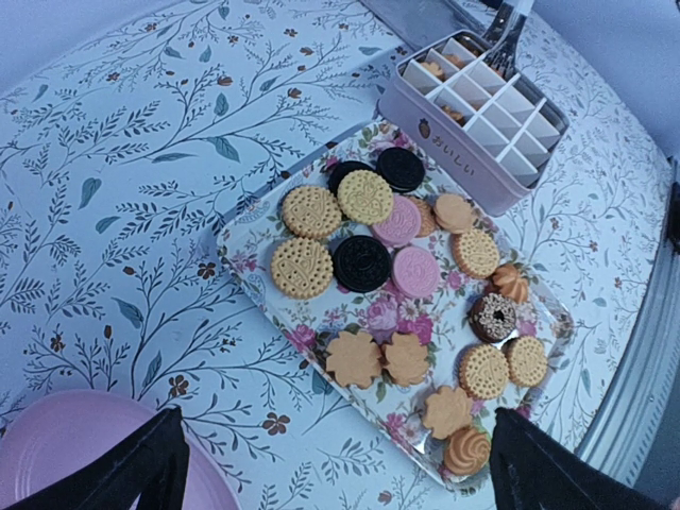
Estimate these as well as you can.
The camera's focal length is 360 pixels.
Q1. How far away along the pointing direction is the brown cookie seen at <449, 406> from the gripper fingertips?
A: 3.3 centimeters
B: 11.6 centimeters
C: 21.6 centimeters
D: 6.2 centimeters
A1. B

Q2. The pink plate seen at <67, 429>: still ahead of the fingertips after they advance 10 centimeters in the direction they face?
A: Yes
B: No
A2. B

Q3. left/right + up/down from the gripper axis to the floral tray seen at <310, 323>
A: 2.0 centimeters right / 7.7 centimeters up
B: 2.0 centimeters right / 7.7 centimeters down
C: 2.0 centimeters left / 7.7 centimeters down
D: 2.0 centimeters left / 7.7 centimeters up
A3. C

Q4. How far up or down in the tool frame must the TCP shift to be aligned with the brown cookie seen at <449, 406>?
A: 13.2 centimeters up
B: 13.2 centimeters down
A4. B

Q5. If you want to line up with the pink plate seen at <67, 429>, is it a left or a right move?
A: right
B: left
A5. B

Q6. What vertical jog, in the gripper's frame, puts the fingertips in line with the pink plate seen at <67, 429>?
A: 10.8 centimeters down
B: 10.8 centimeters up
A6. A

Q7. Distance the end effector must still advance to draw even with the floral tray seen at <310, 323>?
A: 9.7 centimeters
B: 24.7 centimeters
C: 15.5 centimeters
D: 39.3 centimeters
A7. C

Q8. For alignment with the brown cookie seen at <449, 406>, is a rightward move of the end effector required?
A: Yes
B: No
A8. A

